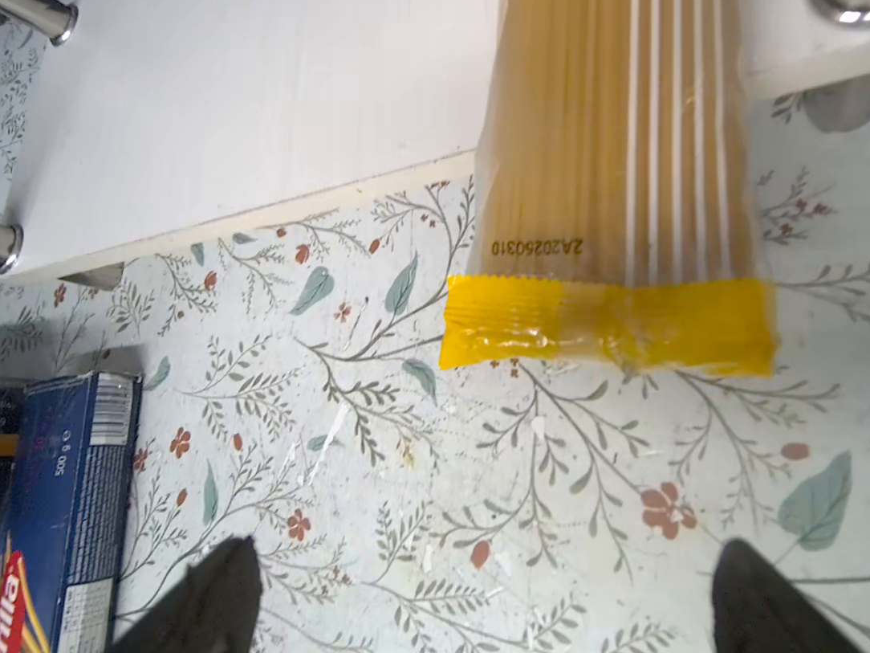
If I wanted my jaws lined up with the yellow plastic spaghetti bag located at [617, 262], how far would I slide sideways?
0.035 m to the right

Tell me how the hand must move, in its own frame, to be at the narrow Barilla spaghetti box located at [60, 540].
0.232 m to the left, 0.175 m down, 0.142 m forward

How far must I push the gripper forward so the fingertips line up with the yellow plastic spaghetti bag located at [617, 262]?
0.060 m

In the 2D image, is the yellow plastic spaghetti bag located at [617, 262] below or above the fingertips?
above

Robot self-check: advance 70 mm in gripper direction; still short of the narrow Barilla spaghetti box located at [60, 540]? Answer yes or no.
yes

